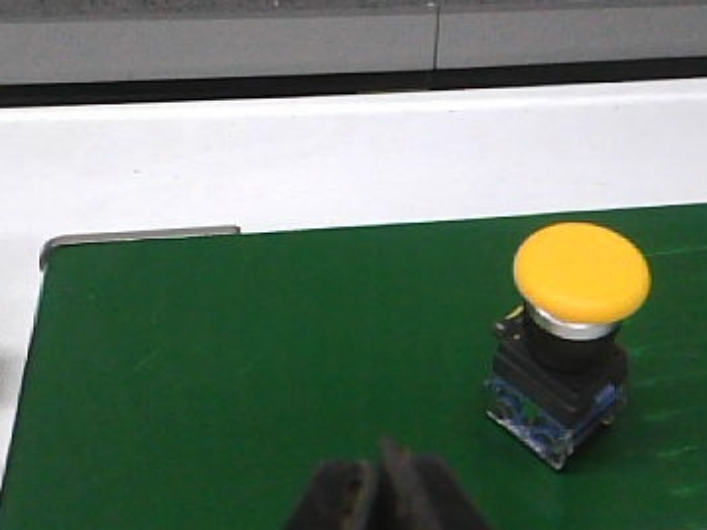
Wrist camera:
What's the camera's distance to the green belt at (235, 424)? ~0.327 metres.
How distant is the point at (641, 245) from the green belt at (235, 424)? ~0.176 metres.
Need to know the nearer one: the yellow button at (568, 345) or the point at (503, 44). The yellow button at (568, 345).
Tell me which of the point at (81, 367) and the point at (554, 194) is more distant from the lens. The point at (554, 194).
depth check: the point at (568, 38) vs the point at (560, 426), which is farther The point at (568, 38).
